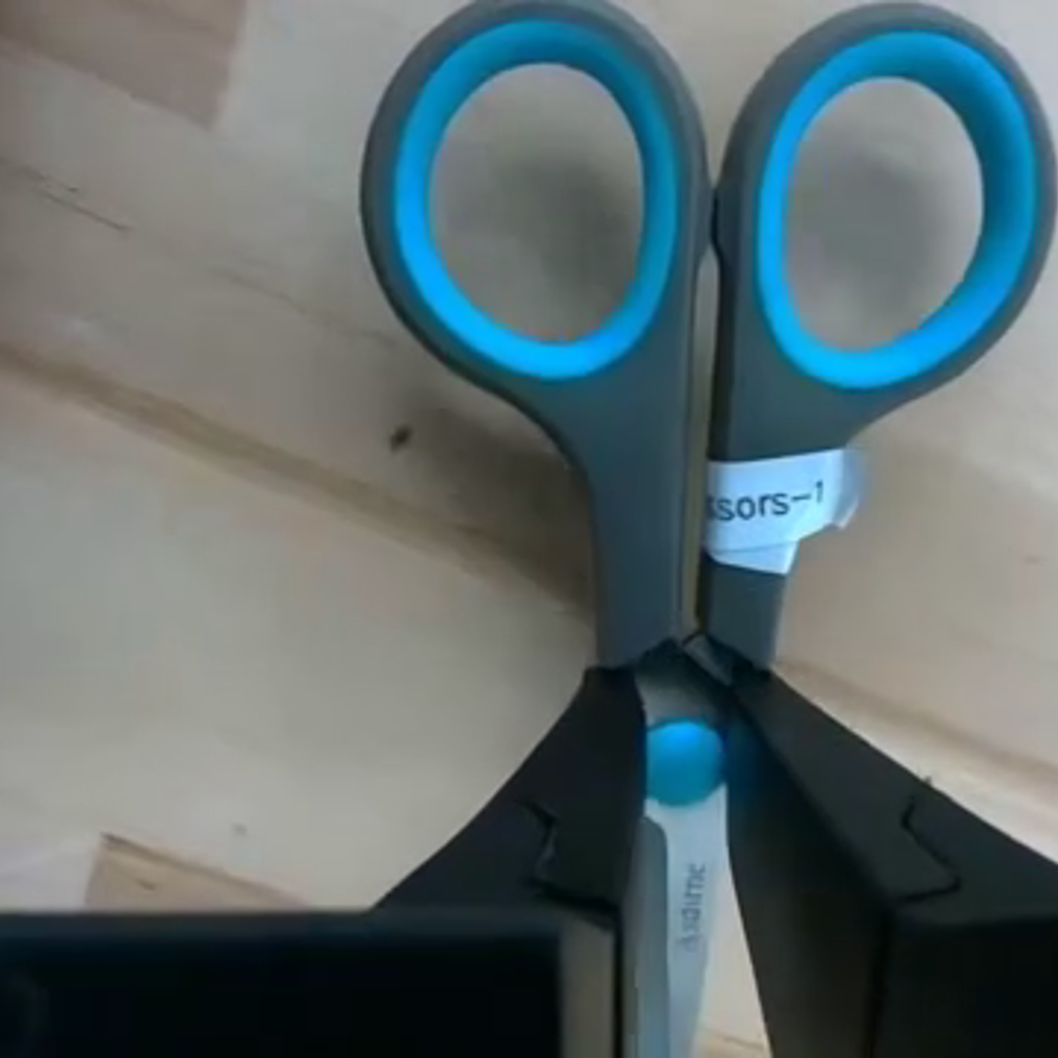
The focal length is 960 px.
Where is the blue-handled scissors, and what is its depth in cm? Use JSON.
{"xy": [603, 383], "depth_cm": 8.9}
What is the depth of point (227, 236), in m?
0.11
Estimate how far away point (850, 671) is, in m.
0.12
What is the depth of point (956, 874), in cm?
6.1
